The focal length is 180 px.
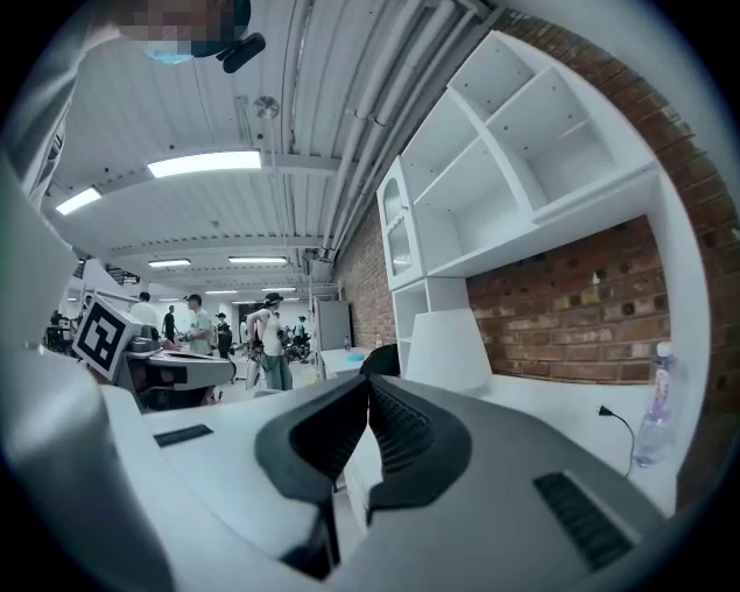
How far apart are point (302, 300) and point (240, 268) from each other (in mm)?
1797

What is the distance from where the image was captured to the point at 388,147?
1223mm

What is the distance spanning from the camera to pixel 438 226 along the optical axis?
717mm

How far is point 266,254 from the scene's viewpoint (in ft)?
11.077

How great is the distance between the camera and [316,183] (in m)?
1.956

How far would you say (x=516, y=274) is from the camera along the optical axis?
0.564m

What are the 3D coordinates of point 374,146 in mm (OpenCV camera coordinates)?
(35, -1226, 1181)

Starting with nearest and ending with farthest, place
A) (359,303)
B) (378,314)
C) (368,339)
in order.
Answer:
(378,314), (368,339), (359,303)

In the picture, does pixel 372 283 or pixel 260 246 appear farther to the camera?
pixel 260 246

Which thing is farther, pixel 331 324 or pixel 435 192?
pixel 331 324

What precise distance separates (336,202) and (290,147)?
77.5 centimetres

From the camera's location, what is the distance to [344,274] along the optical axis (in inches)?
132.76

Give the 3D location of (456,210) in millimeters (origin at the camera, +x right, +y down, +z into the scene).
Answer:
(399, -396, 718)

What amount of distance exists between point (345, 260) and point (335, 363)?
2.121 metres

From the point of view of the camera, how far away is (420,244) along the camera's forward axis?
664 millimetres

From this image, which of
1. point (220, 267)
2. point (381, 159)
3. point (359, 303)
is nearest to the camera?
point (381, 159)

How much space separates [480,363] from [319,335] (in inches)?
100.80

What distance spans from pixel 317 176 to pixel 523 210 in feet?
7.329

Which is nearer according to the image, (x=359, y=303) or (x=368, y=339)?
(x=368, y=339)

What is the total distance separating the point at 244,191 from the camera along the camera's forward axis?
1.831m

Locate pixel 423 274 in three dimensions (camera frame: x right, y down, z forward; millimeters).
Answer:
(202, -81, 646)

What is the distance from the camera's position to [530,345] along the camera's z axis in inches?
20.15

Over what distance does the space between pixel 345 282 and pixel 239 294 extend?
3.153m
